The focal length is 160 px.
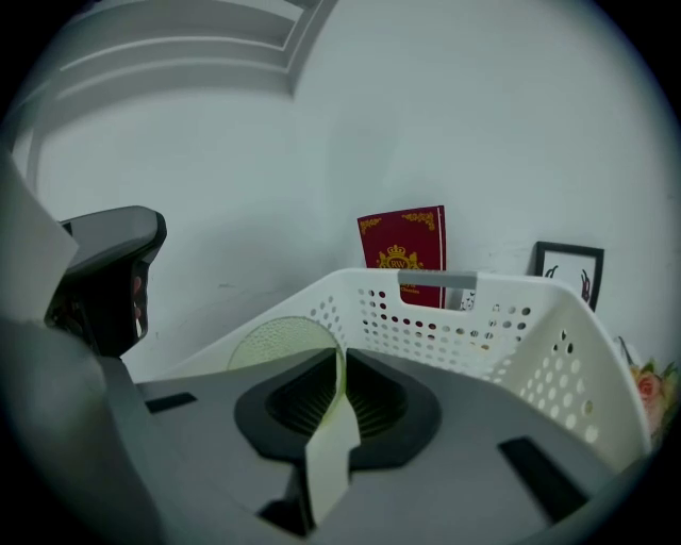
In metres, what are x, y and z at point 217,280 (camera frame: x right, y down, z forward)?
(-0.332, 0.038, 0.381)

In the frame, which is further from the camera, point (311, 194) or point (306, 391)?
point (311, 194)

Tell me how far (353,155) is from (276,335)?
1.540 feet

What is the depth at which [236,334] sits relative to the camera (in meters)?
0.13

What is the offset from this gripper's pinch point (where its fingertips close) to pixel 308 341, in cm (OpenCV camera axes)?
(-1.7, 0.5, 1.1)

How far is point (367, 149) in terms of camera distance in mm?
365

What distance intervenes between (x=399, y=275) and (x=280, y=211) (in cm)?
45.1

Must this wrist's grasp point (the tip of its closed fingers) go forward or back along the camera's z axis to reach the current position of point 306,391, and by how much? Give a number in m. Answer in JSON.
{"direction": "back", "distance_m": 0.037}

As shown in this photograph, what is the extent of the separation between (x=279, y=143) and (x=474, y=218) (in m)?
0.61

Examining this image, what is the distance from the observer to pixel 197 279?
34.6cm

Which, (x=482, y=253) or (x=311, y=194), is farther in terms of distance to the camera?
(x=311, y=194)

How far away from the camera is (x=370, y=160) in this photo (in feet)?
1.22

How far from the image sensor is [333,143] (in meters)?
0.42

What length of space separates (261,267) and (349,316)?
1.146 feet

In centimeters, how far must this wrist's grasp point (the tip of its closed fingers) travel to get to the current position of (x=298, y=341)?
2.8

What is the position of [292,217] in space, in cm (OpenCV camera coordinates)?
(-15.7, -16.5, 52.0)

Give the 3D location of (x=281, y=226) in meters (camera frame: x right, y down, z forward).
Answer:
(-0.185, -0.131, 0.498)

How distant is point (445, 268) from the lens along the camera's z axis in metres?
0.27

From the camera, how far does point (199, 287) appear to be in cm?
35.0

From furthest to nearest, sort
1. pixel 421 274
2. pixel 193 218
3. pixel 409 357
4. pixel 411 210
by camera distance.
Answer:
pixel 193 218 → pixel 411 210 → pixel 409 357 → pixel 421 274

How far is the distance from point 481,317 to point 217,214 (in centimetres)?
56.2

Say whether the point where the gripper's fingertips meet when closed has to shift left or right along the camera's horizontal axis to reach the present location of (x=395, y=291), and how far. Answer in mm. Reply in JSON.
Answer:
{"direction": "right", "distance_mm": 72}

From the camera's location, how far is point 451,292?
1.021 feet

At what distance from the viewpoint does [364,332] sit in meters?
0.23

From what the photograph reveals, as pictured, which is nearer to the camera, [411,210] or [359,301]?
[359,301]

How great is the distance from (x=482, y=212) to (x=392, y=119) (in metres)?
0.29

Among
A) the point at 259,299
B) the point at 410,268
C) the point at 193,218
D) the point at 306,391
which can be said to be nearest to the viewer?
the point at 306,391
